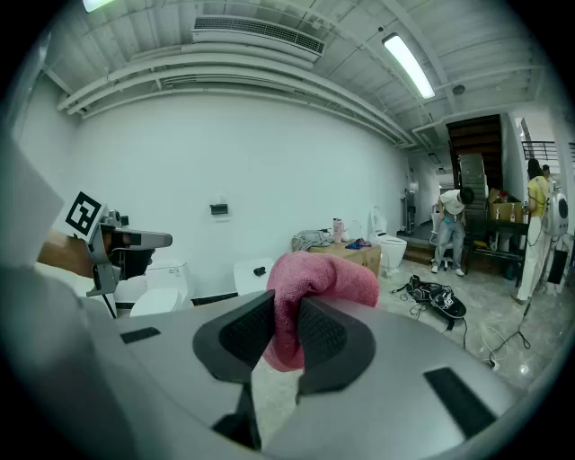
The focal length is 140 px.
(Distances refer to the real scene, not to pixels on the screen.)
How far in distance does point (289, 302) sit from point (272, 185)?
1.511 meters

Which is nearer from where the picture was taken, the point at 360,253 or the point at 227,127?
the point at 360,253

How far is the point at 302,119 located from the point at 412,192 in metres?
3.344

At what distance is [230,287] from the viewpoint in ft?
4.637

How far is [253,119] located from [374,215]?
92.39 inches

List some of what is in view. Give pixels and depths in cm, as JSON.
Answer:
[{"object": "cloth", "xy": [311, 286], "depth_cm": 9.5}]

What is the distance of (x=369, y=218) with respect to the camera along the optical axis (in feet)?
7.256

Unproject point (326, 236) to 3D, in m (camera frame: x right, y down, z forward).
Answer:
(0.441, 0.097, 1.520)

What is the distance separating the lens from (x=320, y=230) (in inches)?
69.78

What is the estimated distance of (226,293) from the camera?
4.595ft

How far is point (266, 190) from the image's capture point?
1.471 m

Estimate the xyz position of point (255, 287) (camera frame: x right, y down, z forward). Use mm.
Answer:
(-232, 421, 911)

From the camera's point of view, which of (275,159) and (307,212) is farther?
(307,212)

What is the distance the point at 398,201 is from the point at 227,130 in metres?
3.601

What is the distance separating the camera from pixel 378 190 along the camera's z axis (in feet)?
7.476

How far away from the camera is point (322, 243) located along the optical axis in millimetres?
1256

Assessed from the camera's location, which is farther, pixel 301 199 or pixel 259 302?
pixel 301 199

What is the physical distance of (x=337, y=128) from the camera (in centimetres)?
179.3
